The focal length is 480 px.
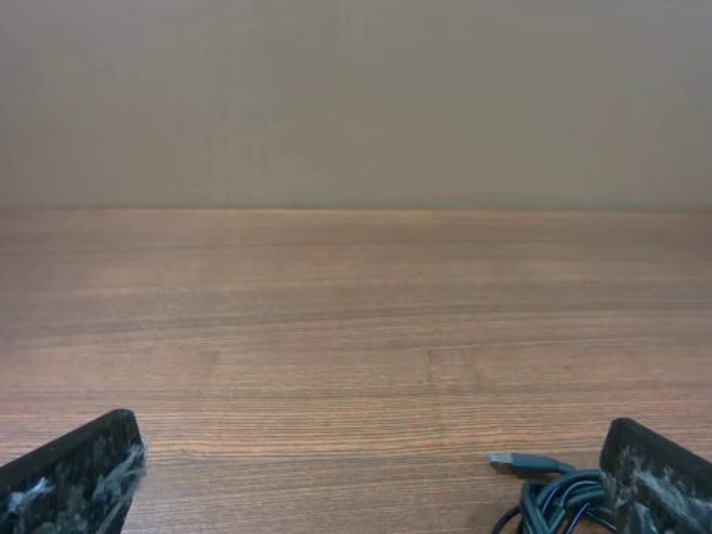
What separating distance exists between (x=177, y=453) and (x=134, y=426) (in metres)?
0.228

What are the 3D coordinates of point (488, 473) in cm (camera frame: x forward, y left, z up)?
(28.5, -8.0, -12.5)

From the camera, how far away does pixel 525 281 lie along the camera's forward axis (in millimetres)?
477

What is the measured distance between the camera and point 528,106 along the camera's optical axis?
1.884 ft

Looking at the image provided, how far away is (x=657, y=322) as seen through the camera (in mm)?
419

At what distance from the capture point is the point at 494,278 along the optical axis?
0.483 meters

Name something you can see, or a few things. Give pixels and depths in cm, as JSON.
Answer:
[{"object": "knot", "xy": [555, 497], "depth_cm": 25.7}]

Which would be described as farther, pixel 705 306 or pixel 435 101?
pixel 435 101

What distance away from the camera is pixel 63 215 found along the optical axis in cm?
59.4

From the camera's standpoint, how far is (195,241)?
1.790ft

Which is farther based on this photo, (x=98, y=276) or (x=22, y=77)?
(x=22, y=77)

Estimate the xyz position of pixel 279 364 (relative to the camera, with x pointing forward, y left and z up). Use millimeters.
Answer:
(370, 58, -74)

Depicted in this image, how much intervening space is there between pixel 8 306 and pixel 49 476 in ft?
1.457

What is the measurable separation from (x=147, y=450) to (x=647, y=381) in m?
0.355

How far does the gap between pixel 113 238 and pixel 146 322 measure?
18.0 cm

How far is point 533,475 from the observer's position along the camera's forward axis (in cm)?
28.4

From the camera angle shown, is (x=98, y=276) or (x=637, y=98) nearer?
(x=98, y=276)

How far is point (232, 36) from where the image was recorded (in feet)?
1.740
